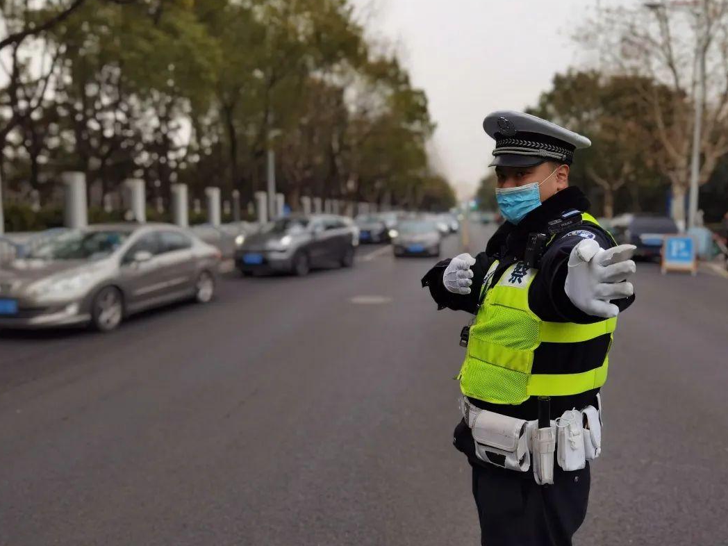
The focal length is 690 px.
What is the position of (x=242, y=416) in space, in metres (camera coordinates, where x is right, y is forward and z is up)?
(-0.92, 5.21, -1.08)

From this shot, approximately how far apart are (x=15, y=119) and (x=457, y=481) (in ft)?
89.8

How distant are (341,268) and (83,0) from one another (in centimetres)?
899

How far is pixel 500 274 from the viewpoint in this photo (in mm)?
2059

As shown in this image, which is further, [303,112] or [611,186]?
[611,186]

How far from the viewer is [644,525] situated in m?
3.38

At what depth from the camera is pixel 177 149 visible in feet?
153

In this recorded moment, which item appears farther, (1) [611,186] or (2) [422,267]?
(1) [611,186]

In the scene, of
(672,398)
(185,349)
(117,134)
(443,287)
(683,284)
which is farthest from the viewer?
(117,134)

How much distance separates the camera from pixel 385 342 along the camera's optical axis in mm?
8242

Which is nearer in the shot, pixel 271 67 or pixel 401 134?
pixel 271 67

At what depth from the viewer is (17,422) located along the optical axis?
200 inches

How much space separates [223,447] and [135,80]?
1850 centimetres

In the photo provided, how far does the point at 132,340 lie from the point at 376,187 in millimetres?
71624

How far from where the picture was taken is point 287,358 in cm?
728

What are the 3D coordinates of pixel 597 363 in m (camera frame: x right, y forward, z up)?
(0.69, 2.04, -0.27)

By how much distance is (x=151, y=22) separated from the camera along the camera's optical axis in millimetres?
17458

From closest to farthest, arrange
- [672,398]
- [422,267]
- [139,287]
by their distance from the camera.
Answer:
[672,398] → [139,287] → [422,267]

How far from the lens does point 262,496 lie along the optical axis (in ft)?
12.2

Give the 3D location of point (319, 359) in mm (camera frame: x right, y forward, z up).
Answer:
(-465, 7253, -911)

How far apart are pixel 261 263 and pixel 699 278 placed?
10.4 m

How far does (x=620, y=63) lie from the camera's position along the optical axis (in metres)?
29.0

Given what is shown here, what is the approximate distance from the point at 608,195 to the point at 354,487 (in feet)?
177
